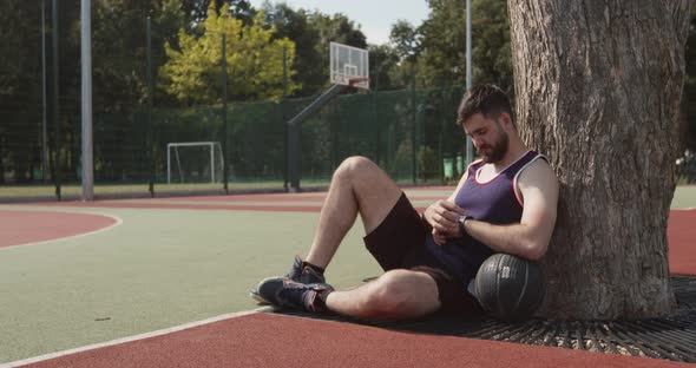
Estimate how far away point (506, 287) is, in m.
3.469
